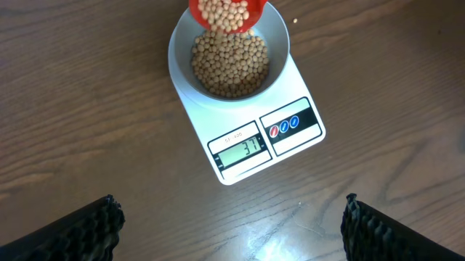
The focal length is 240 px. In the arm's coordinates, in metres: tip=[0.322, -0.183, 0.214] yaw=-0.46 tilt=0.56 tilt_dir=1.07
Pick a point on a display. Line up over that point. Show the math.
Display: pixel (243, 149)
Going straight down, the gripper lands at: (228, 173)
Gap right in the picture ~ 0.018 m
Gap up in the picture ~ 0.031 m
Picture right, in the arm's axes = (cos(yaw), sin(yaw)) = (cos(-0.46), sin(-0.46)) = (0.896, -0.444)
Picture up, in the arm's axes = (-sin(yaw), cos(yaw)) = (0.444, 0.896)
Move = gap right * picture right + gap up * picture up = 0.018 * (0.896, -0.444) + 0.031 * (0.444, 0.896) = (0.030, 0.020) m
New position = tip + move = (0.322, -0.183) + (0.030, 0.020) = (0.352, -0.163) m
Distance to move = sqrt(0.030**2 + 0.020**2) = 0.036 m
Lined up before moving (within 0.02 m)? 0.036 >= 0.02, so no
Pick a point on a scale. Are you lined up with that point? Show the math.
Scale: pixel (254, 130)
Going straight down, the gripper lands at: (228, 173)
Gap right in the picture ~ 0.033 m
Gap up in the picture ~ 0.055 m
Picture right, in the arm's axes = (cos(yaw), sin(yaw)) = (cos(-0.46), sin(-0.46)) = (0.896, -0.444)
Picture up, in the arm's axes = (-sin(yaw), cos(yaw)) = (0.444, 0.896)
Move = gap right * picture right + gap up * picture up = 0.033 * (0.896, -0.444) + 0.055 * (0.444, 0.896) = (0.054, 0.035) m
New position = tip + move = (0.322, -0.183) + (0.054, 0.035) = (0.376, -0.148) m
Distance to move = sqrt(0.054**2 + 0.035**2) = 0.064 m
Lined up (within 0.02 m)? 0.064 >= 0.02, so no
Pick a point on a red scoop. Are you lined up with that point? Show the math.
Red scoop: pixel (257, 11)
Going straight down, the gripper lands at: (228, 173)
Gap right in the picture ~ 0.023 m
Gap up in the picture ~ 0.147 m
Picture right, in the arm's axes = (cos(yaw), sin(yaw)) = (cos(-0.46), sin(-0.46)) = (0.896, -0.444)
Picture up, in the arm's axes = (-sin(yaw), cos(yaw)) = (0.444, 0.896)
Move = gap right * picture right + gap up * picture up = 0.023 * (0.896, -0.444) + 0.147 * (0.444, 0.896) = (0.086, 0.121) m
New position = tip + move = (0.322, -0.183) + (0.086, 0.121) = (0.408, -0.062) m
Distance to move = sqrt(0.086**2 + 0.121**2) = 0.148 m
Lined up (within 0.02 m)? 0.148 >= 0.02, so no
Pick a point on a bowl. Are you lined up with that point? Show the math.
Bowl: pixel (270, 29)
Going straight down, the gripper lands at: (228, 173)
Gap right in the picture ~ 0.046 m
Gap up in the picture ~ 0.167 m
Picture right, in the arm's axes = (cos(yaw), sin(yaw)) = (cos(-0.46), sin(-0.46)) = (0.896, -0.444)
Picture up, in the arm's axes = (-sin(yaw), cos(yaw)) = (0.444, 0.896)
Move = gap right * picture right + gap up * picture up = 0.046 * (0.896, -0.444) + 0.167 * (0.444, 0.896) = (0.115, 0.129) m
New position = tip + move = (0.322, -0.183) + (0.115, 0.129) = (0.437, -0.054) m
Distance to move = sqrt(0.115**2 + 0.129**2) = 0.173 m
Lined up (within 0.02 m)? 0.173 >= 0.02, so no
